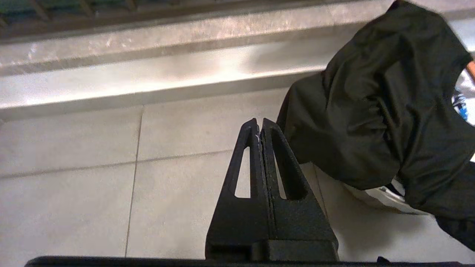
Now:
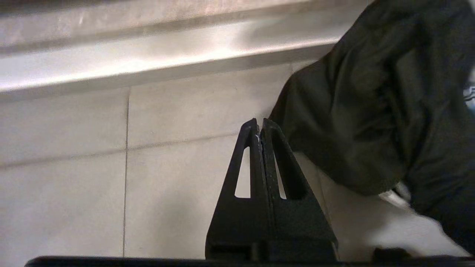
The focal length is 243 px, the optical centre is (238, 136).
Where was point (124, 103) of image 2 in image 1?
[137, 120]
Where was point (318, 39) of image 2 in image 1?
[318, 65]
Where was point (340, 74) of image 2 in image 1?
[334, 82]
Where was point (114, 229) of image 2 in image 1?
[117, 239]
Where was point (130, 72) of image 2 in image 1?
[145, 91]
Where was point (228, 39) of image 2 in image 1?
[235, 63]
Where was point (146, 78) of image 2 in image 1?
[159, 97]
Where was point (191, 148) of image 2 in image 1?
[198, 162]
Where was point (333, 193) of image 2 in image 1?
[336, 207]
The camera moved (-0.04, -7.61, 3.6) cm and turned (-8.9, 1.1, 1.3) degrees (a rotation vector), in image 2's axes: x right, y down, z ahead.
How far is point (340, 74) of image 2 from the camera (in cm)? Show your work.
In image 1: (334, 82)
Lens distortion: small
Without the rotation = (334, 82) rotated by (8.9, -1.1, -1.3) degrees = (331, 39)
Disparity in y = 39 − 74 = -35 px
Pixels from centre = 39 − 136 = -97 px
Depth = (focal length × move down − pixels from centre × move ahead) ÷ disparity = (243 × (-7.61) − (-97) × 3.6) ÷ (-35) = (-1849.23 − (-349.2)) ÷ (-35) = -1500.03 ÷ (-35) = 42.9 cm
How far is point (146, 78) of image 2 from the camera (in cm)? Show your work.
In image 1: (159, 97)
Lens distortion: small
Without the rotation = (159, 97) rotated by (8.9, -1.1, -1.3) degrees = (149, 59)
Disparity in y = 59 − 78 = -19 px
Pixels from centre = 59 − 136 = -77 px
Depth = (focal length × move down − pixels from centre × move ahead) ÷ disparity = (243 × (-7.61) − (-77) × 3.6) ÷ (-19) = (-1849.23 − (-277.2)) ÷ (-19) = -1572.03 ÷ (-19) = 82.7 cm
